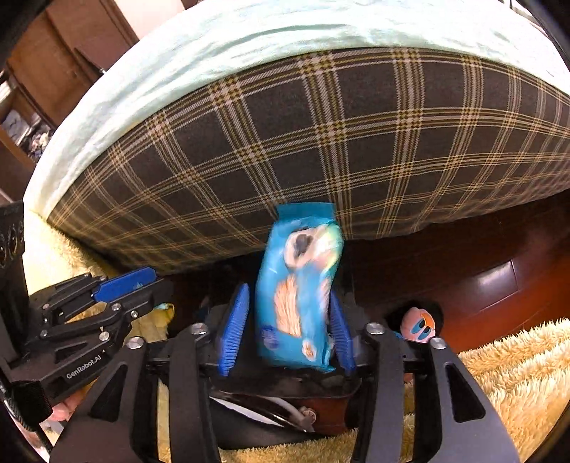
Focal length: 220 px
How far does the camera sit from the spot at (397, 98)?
0.084 m, roughly.
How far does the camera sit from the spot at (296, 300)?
0.106 m, roughly.
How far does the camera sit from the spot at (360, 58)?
0.068 m, roughly.
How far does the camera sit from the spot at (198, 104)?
0.087 m, roughly.
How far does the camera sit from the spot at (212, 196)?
0.147 m, roughly.
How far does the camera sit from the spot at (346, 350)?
0.071 m, roughly.
